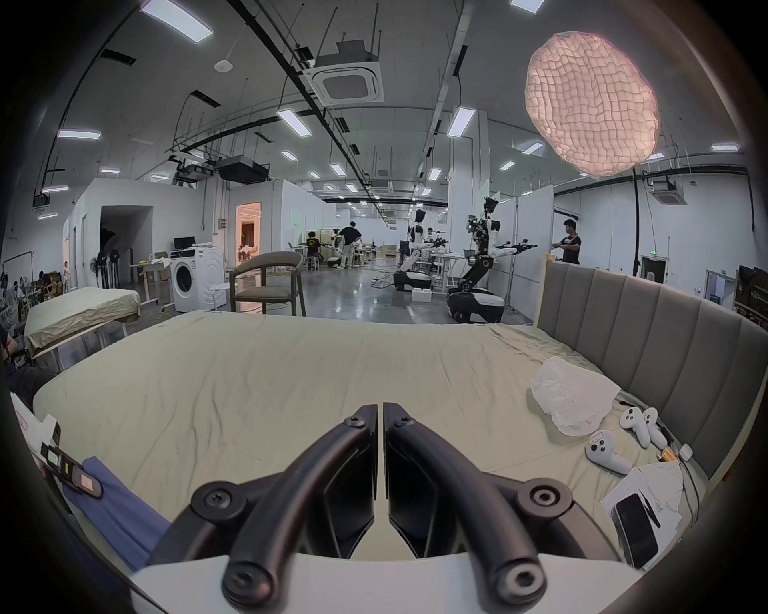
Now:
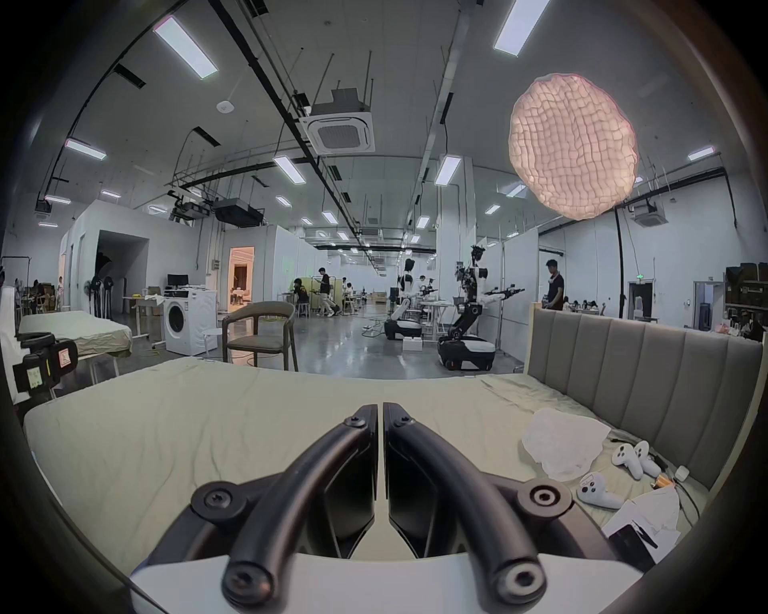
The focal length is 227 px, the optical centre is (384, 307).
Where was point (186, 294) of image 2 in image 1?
[193, 253]
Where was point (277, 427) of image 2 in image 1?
[281, 368]
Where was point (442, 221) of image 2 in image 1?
[454, 174]
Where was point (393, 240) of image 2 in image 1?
[404, 193]
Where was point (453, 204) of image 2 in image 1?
[466, 157]
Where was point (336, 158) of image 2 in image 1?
[343, 109]
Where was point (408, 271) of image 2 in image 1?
[418, 222]
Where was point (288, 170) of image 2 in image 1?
[293, 124]
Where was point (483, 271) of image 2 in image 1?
[495, 224]
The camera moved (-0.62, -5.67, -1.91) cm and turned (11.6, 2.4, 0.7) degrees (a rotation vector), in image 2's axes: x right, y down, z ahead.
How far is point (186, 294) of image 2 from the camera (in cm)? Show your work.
In image 1: (193, 253)
Lens distortion: too large to triangulate
Depth by eye ≈ 210.6 cm
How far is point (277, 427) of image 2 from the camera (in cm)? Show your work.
In image 1: (281, 368)
Lens distortion: too large to triangulate
Depth by eye ≈ 56.3 cm
